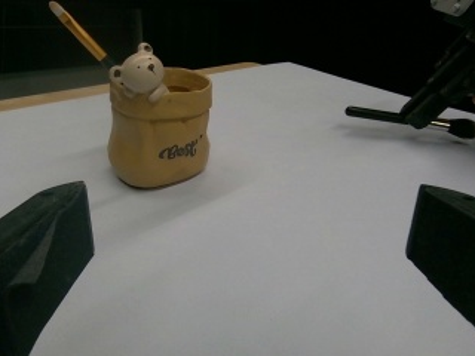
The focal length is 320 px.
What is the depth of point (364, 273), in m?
0.202
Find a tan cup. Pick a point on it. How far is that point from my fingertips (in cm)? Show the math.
Where the fingertips would meet: at (244, 199), depth ≈ 11.4 cm
Tan cup: at (158, 144), depth ≈ 23.6 cm
Ahead = object depth - fingertip depth = 23.6 - 11.4 = 12.2 cm
Right of the fingertips ≈ -5.3 cm
Down from the fingertips ≈ -3.2 cm
Straight-line distance = sqrt(ahead^2 + right^2 + down^2) = sqrt(12.2^2 + (-5.3)^2 + (-3.2)^2) = 13.7 cm
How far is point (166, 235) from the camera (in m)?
0.215
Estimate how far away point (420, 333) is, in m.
0.169
